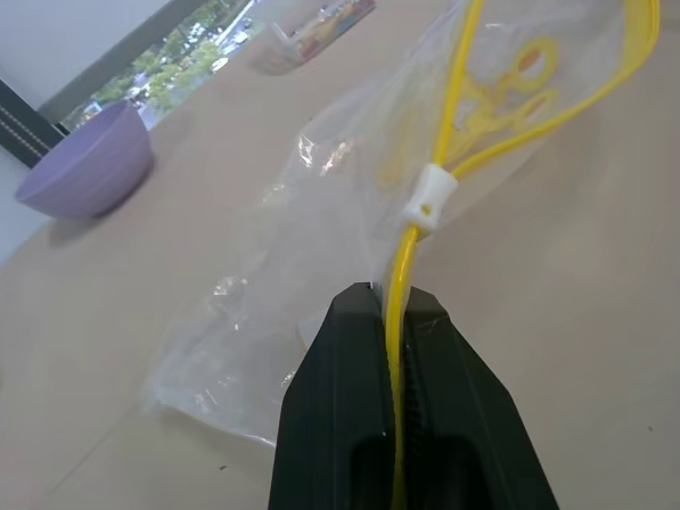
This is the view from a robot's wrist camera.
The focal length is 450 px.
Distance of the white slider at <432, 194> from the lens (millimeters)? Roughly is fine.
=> 77 mm
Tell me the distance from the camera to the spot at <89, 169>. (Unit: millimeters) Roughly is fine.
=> 360 mm
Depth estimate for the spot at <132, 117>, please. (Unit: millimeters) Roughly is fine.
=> 367 mm
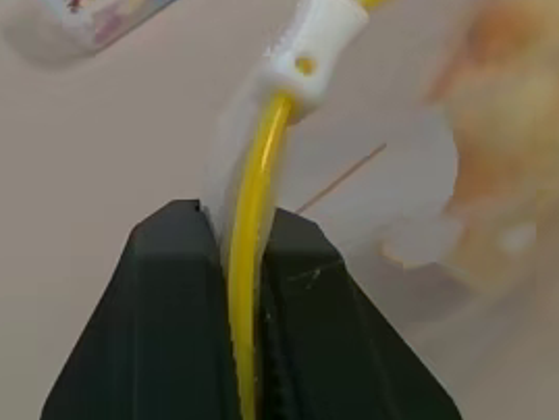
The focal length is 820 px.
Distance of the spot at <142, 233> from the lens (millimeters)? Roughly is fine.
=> 79 mm
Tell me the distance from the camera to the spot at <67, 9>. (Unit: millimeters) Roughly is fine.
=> 383 mm
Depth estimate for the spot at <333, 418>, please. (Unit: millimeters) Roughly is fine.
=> 64 mm
